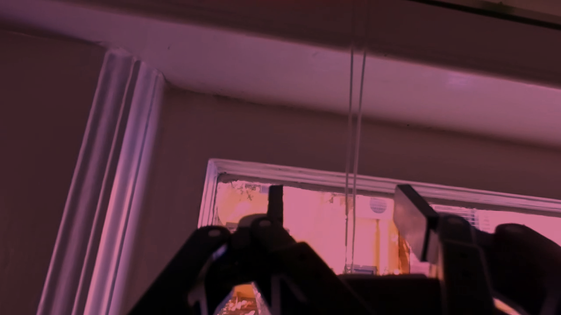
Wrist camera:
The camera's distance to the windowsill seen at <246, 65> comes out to 0.202 meters.
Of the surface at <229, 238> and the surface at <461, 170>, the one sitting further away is the surface at <461, 170>.
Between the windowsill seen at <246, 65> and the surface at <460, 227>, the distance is 0.148 meters.
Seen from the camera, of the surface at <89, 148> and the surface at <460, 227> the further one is the surface at <89, 148>.
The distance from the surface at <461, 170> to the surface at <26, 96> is 0.313 meters.
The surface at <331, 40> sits 0.181 meters from the camera.
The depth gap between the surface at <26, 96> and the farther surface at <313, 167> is 0.063 meters.
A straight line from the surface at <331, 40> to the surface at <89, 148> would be 0.154 meters long.
